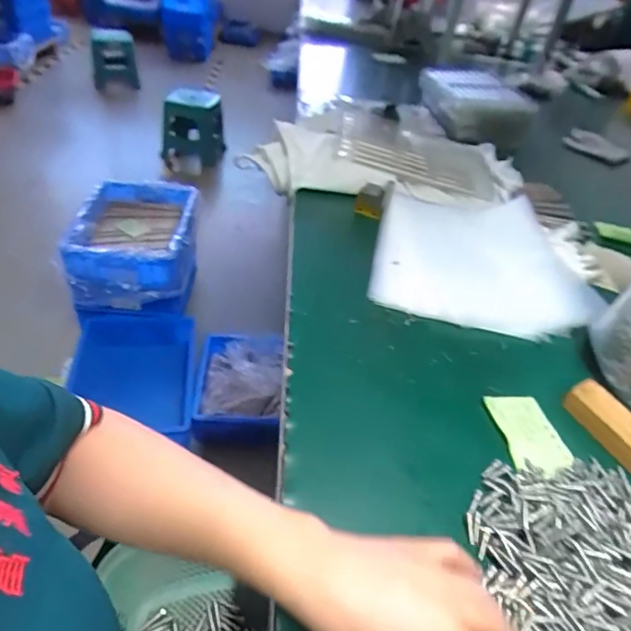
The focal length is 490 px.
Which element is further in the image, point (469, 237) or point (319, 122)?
point (319, 122)

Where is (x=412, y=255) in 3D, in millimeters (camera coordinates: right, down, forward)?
(145, -88, 722)

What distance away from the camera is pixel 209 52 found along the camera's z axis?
7.358ft

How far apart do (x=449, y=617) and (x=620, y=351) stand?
1.181 ft

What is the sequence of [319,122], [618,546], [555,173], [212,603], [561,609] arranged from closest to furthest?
[561,609] < [618,546] < [212,603] < [319,122] < [555,173]

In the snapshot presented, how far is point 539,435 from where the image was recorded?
47.3cm

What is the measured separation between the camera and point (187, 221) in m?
1.301

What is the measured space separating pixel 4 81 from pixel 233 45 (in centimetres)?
104.0

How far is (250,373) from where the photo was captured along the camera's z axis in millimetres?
1257

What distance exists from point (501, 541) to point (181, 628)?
0.925 feet

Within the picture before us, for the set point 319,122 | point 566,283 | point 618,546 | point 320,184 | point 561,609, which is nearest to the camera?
point 561,609

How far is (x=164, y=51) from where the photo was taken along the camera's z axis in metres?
2.217

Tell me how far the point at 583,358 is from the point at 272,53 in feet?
6.489

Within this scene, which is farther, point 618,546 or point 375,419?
point 375,419

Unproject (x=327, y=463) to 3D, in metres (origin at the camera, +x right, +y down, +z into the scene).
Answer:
(0.011, 0.134, 0.441)

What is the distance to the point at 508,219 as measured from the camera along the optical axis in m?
0.729

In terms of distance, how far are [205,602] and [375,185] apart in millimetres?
554

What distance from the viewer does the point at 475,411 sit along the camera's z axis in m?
0.489

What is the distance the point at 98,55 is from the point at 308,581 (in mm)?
2428

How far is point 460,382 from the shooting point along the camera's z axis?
0.516m

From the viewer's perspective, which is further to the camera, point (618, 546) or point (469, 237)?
point (469, 237)

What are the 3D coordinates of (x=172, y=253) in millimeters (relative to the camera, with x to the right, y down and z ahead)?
(-374, -161, 1273)

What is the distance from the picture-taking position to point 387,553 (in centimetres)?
29.4
